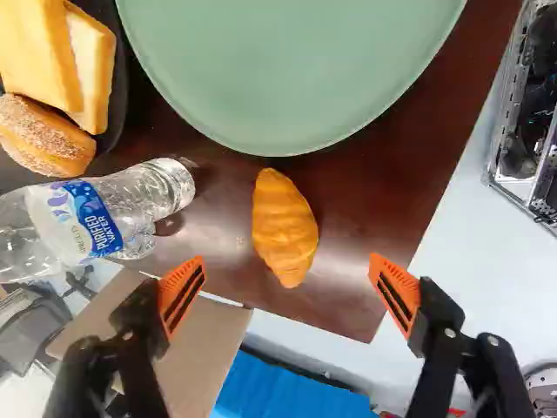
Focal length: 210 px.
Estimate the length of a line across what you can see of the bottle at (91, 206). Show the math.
Physical size ≈ 6.4 cm
Opposite edges: (85, 178), (102, 256)
Size in pixels = √((102 - 85)² + (256 - 178)²) = 80 px
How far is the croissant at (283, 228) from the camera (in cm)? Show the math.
Physical size ≈ 6.4 cm
Opposite edges: (252, 228), (317, 228)
Size in pixels = 317 - 252 = 65 px
Distance from the camera = focal length · physical size / size in pixels = 210 · 6.4 / 65 = 20.7 cm
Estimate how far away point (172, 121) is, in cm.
22.3
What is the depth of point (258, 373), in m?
1.576
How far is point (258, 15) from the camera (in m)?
0.149
